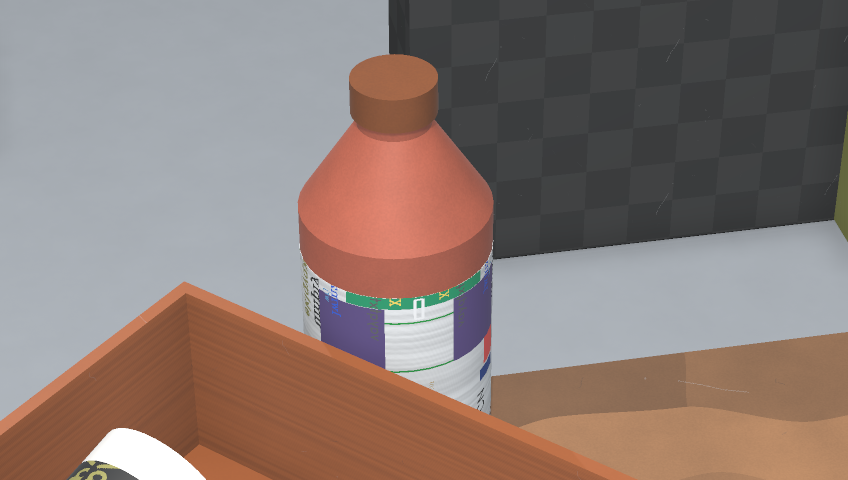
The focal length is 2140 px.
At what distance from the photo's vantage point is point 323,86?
2.591 metres

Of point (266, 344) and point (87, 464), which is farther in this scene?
point (266, 344)

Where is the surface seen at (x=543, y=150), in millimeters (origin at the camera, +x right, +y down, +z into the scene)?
(124, -93, 2223)

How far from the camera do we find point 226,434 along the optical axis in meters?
0.801

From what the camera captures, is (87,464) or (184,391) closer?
(87,464)

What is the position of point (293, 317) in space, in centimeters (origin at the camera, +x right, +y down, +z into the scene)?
(-13.5, 8.0, 221.6)

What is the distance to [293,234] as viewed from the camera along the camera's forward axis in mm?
2338

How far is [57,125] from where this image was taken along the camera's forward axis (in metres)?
2.523

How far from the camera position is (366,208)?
0.719m

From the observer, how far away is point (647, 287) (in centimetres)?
225.5

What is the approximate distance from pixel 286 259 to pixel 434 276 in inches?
62.25

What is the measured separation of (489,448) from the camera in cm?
71.6

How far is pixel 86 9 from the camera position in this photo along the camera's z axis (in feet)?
9.021

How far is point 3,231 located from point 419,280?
168.5 cm

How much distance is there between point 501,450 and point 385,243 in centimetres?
7.9

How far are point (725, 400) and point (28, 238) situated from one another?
159.6cm

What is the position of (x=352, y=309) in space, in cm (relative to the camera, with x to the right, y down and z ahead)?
(-2.5, 2.4, 73.5)

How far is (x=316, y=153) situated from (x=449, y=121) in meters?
0.327

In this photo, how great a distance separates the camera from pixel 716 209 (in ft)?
7.579

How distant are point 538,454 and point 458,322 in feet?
0.209

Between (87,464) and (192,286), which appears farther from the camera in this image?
(192,286)
